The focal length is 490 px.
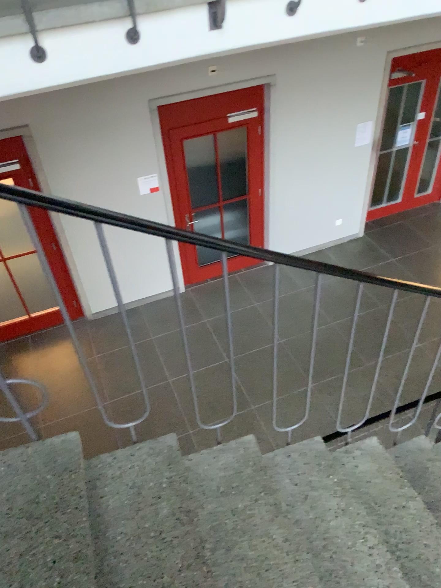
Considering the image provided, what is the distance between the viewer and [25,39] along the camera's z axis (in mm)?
1410

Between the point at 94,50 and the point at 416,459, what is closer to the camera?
the point at 94,50

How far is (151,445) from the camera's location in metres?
1.65

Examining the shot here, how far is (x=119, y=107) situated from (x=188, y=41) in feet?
10.8

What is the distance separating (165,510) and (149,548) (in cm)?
11

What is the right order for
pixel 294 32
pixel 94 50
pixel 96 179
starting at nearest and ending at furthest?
1. pixel 94 50
2. pixel 294 32
3. pixel 96 179

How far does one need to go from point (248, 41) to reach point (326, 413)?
3718 mm

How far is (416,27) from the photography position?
222 cm

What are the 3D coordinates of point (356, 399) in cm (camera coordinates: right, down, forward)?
(136, 112, 485)

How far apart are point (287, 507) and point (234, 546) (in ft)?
0.92

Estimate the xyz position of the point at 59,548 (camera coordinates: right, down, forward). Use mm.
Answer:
(-411, 672, 1248)

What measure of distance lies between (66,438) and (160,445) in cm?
33

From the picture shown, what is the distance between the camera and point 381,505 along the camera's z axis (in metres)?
1.90

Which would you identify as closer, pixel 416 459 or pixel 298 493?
pixel 298 493

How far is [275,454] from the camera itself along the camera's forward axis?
1.84 metres

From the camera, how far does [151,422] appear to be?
15.9ft

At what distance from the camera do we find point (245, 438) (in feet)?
6.09

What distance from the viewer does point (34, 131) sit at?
448 cm

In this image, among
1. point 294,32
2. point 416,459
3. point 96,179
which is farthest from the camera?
point 96,179

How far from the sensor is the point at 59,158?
187 inches

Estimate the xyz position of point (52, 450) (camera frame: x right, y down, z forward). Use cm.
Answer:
(-50, 49, 145)

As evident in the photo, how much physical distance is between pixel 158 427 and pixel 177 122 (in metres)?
3.07
